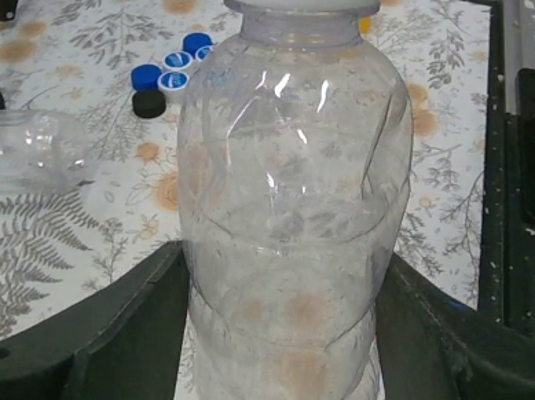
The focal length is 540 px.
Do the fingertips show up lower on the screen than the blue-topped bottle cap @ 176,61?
yep
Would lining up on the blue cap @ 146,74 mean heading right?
nope
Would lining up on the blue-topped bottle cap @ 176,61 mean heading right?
nope
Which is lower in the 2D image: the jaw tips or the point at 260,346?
the point at 260,346
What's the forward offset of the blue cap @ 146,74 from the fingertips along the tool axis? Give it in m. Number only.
0.326
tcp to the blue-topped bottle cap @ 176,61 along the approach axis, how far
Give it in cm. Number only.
34.7
